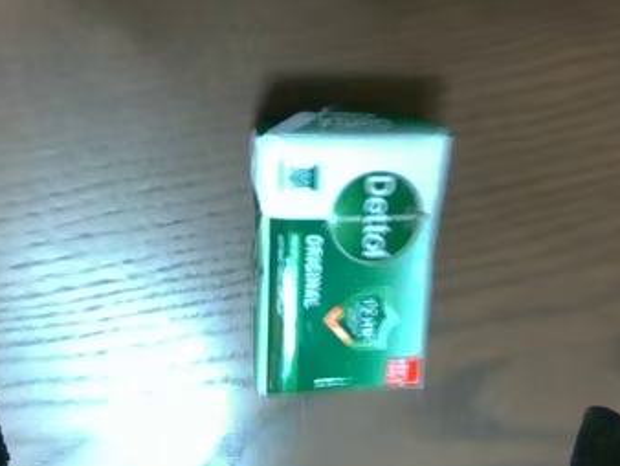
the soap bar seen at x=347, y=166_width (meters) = 0.053
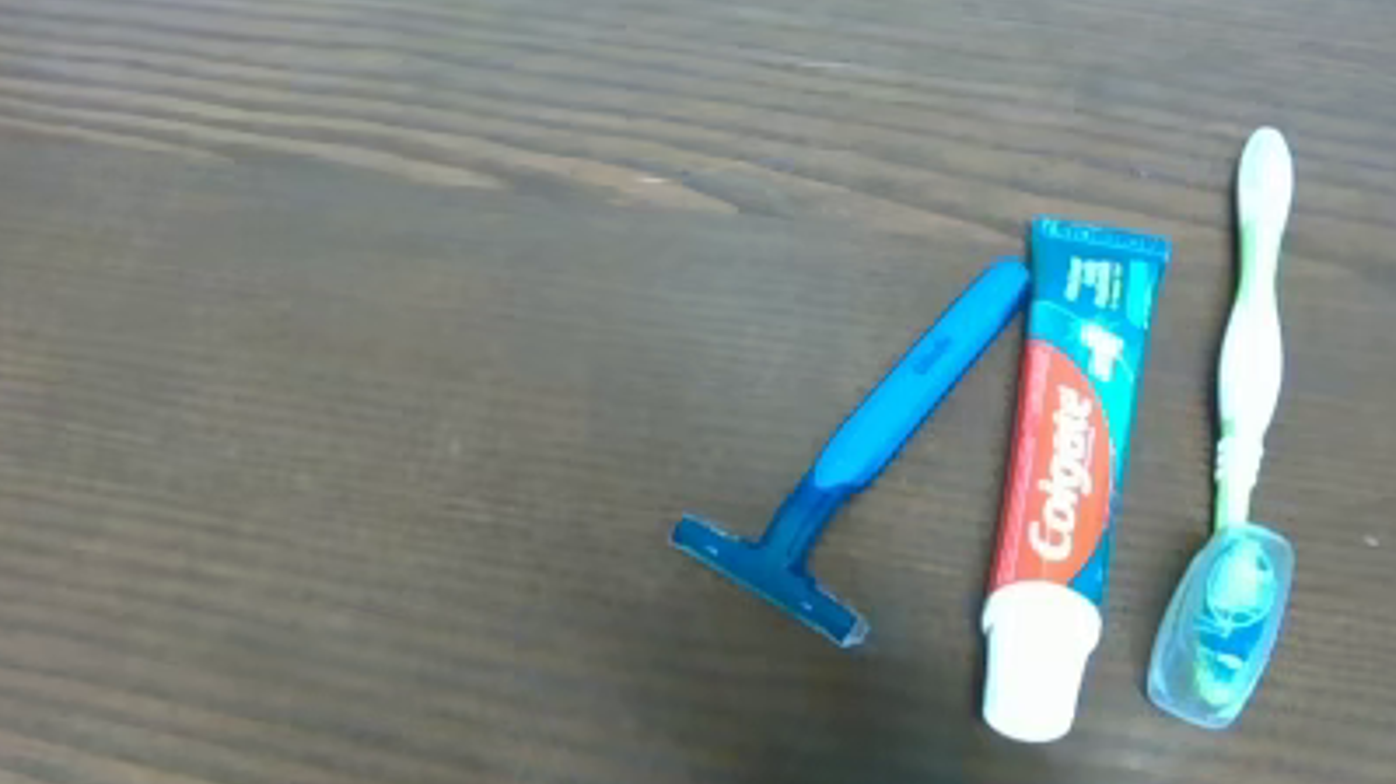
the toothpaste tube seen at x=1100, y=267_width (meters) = 0.021
